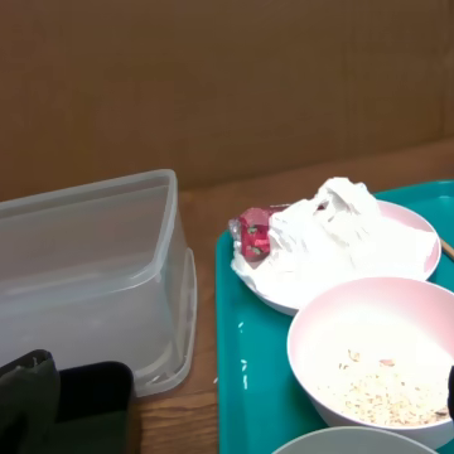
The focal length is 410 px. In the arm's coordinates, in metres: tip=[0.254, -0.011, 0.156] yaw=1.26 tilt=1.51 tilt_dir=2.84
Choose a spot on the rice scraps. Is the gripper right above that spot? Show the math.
Rice scraps: pixel (387, 394)
Spot straight below the gripper: below the picture
Error right in the picture ≈ 0.059 m
Error up in the picture ≈ 0.101 m
Picture right, in the arm's axes = (cos(yaw), sin(yaw)) = (cos(1.26), sin(1.26)) = (0.306, 0.952)
Picture up, in the arm's axes = (-sin(yaw), cos(yaw)) = (-0.952, 0.306)
Move = error right · picture right + error up · picture up = 0.059 · (0.306, 0.952) + 0.101 · (-0.952, 0.306) = (-0.078, 0.087) m
Goal = tip + move = (0.254, -0.011) + (-0.078, 0.087) = (0.176, 0.076) m
Length of the move = √((-0.078)² + 0.087²) = 0.117 m
Lined up (within 0.02 m)? 0.117 ≥ 0.02, so no
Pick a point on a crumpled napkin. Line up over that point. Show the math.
Crumpled napkin: pixel (337, 218)
Spot straight below the gripper: below the picture
Error right in the picture ≈ 0.059 m
Error up in the picture ≈ 0.275 m
Picture right, in the arm's axes = (cos(yaw), sin(yaw)) = (cos(1.26), sin(1.26)) = (0.306, 0.952)
Picture up, in the arm's axes = (-sin(yaw), cos(yaw)) = (-0.952, 0.306)
Move = error right · picture right + error up · picture up = 0.059 · (0.306, 0.952) + 0.275 · (-0.952, 0.306) = (-0.244, 0.140) m
Goal = tip + move = (0.254, -0.011) + (-0.244, 0.140) = (0.010, 0.129) m
Length of the move = √((-0.244)² + 0.140²) = 0.281 m
Lined up already (within 0.02 m)? 0.281 ≥ 0.02, so no
